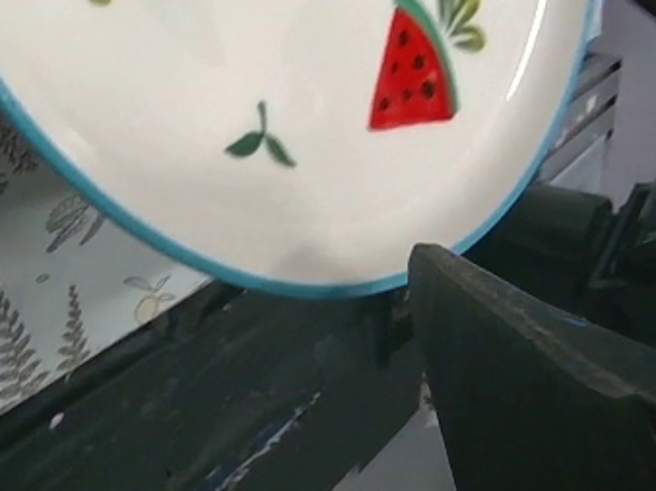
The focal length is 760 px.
What's the z-distance of the spot at pixel x=74, y=123 from the camera? A rough figure will do. Use a full sentence.
=> The scene depth at the spot at pixel x=74, y=123 is 5 in.
The spot at pixel x=381, y=344 or the spot at pixel x=286, y=6, farther from camera? Use a full sentence.
=> Comparing the spot at pixel x=381, y=344 with the spot at pixel x=286, y=6, the object at greater depth is the spot at pixel x=381, y=344.
What's the depth to the spot at pixel x=604, y=404? A rough figure will do. Use a full sentence.
=> Along the camera's viewing axis, the spot at pixel x=604, y=404 is 3 in out.
Identify the one closer to the camera: the spot at pixel x=369, y=478 or the spot at pixel x=150, y=18. Use a full sentence.
=> The nearer to the camera, of the spot at pixel x=369, y=478 and the spot at pixel x=150, y=18, is the spot at pixel x=150, y=18.
distance from the spot at pixel x=150, y=18 to the spot at pixel x=604, y=404? A rough figure will do. Use a full sentence.
=> The spot at pixel x=150, y=18 and the spot at pixel x=604, y=404 are 4 in apart.
